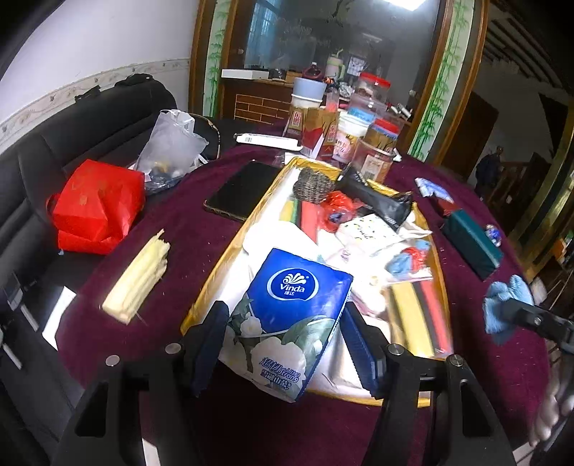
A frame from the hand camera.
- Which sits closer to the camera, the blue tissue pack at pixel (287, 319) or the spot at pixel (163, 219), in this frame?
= blue tissue pack at pixel (287, 319)
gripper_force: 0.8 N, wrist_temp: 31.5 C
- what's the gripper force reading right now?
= 0.8 N
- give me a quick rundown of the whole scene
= A dark gripper is holding a blue and white patterned pack over a shallow box full of mixed items, including cloths and a pair of sunglasses. Tubs and jars are clustered behind the box, with a red bag and a clear plastic bag off to the left. There's a black padded seat on the left and big wood-framed windows or mirrors at the back.
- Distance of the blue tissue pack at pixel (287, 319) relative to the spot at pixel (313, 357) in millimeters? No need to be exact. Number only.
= 23
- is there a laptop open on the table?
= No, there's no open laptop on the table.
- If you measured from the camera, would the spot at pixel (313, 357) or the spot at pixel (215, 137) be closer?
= spot at pixel (313, 357)
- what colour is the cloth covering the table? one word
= Purple
